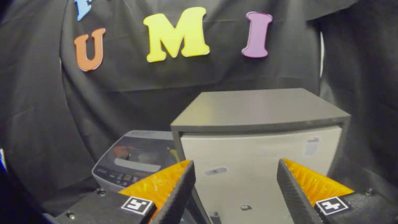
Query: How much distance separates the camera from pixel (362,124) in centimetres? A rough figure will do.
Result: 44cm
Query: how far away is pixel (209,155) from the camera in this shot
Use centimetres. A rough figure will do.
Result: 34cm
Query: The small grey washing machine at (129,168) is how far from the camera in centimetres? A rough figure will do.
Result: 58cm
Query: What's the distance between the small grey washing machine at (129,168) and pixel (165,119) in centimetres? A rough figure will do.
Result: 52cm
